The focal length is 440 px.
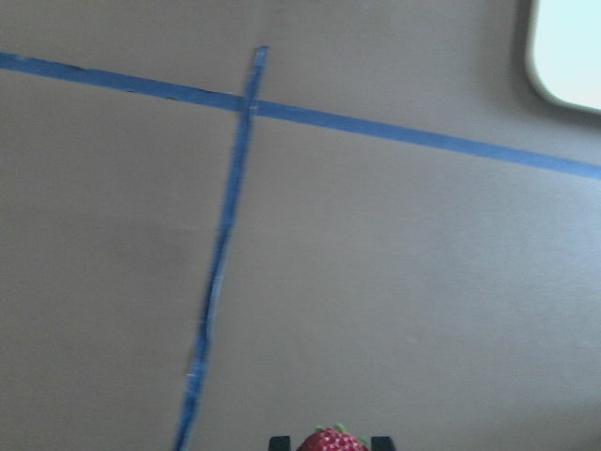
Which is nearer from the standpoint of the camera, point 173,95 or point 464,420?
point 173,95

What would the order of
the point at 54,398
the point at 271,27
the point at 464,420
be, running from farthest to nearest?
1. the point at 464,420
2. the point at 271,27
3. the point at 54,398

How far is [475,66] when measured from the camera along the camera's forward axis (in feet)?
1.012

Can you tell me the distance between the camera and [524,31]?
317 millimetres

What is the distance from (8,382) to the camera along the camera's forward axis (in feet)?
0.803

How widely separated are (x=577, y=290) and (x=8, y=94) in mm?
400

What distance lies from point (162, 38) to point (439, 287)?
241 millimetres

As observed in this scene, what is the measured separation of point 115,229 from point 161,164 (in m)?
0.047

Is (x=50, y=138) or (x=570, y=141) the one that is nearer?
(x=50, y=138)

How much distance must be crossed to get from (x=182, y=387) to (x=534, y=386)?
0.247 m

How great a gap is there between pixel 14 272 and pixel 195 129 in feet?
0.432

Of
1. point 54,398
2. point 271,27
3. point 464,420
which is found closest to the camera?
point 54,398

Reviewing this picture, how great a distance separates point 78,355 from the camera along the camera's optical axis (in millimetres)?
253

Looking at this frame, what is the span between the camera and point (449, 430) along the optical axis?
30.1 cm

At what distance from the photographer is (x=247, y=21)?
27.7 cm

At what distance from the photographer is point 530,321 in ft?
1.034

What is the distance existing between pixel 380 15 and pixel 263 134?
0.116 m

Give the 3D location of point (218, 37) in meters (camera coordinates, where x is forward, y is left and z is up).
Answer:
(0.273, 0.052, 0.119)

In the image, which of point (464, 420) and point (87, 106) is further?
point (464, 420)

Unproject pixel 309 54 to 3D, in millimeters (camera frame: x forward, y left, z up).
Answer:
(285, -6, 113)

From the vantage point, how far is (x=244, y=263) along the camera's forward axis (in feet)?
0.899

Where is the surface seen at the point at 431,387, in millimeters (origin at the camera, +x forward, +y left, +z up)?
(299, -89, -109)

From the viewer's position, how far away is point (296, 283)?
28.1 cm
